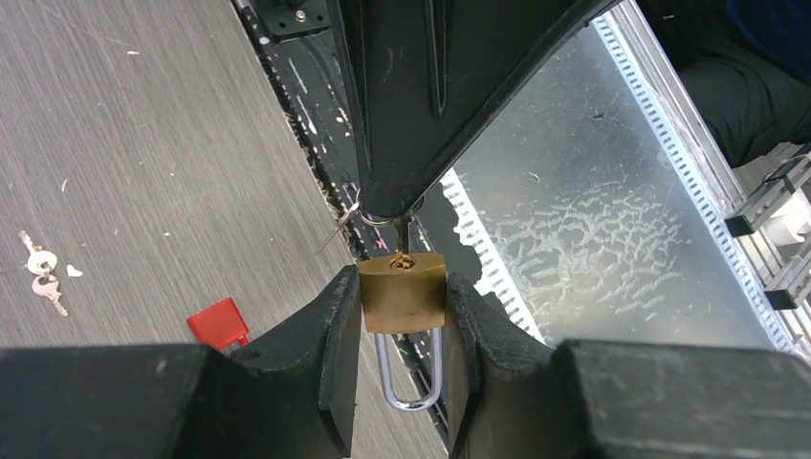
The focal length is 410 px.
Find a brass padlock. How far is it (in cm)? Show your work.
Location: (404, 281)
Edges: (401, 253), (405, 332)
Size in the image = √((405 − 401)² + (332 − 253)²) = 79 px
Real size ≈ 2.8 cm
Distance = focal length × real size ÷ size in the image = 410 × 2.8 ÷ 79 = 14.5 cm
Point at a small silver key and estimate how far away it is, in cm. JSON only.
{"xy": [46, 282], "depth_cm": 28.0}
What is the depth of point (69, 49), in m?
0.32
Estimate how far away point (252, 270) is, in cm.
33.3
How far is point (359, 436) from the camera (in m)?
0.33
